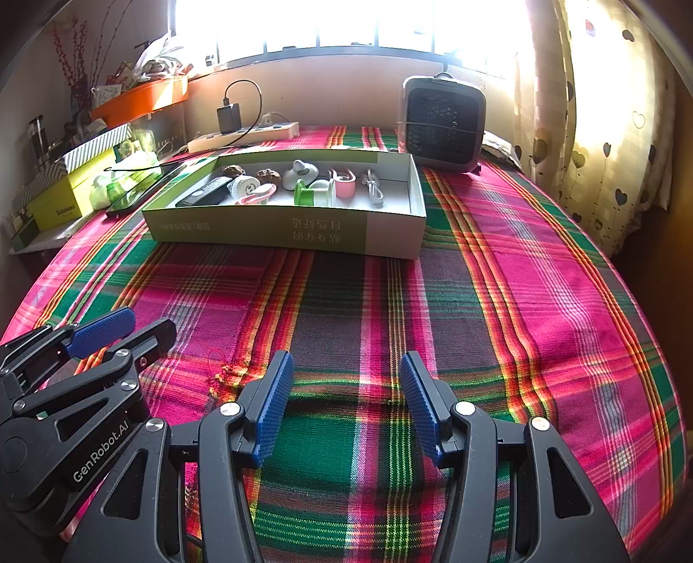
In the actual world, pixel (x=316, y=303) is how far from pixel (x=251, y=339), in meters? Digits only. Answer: 0.044
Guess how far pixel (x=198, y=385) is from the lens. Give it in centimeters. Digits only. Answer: 11.5
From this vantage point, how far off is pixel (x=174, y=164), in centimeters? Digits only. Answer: 37.0
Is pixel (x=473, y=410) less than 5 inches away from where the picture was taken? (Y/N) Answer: Y
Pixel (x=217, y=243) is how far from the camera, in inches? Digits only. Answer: 8.0
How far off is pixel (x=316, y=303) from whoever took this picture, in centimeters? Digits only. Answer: 15.7
